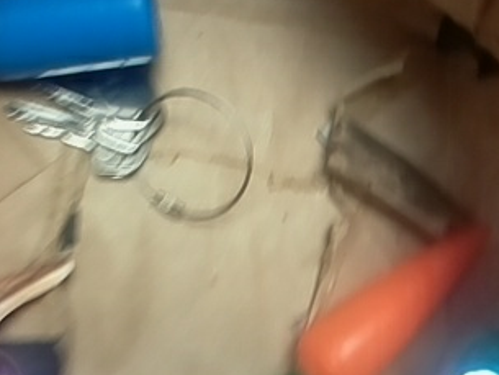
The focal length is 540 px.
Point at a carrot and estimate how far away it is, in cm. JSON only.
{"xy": [350, 346], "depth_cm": 19.6}
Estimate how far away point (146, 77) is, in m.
0.221
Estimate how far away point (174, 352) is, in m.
0.209
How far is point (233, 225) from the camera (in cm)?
22.2
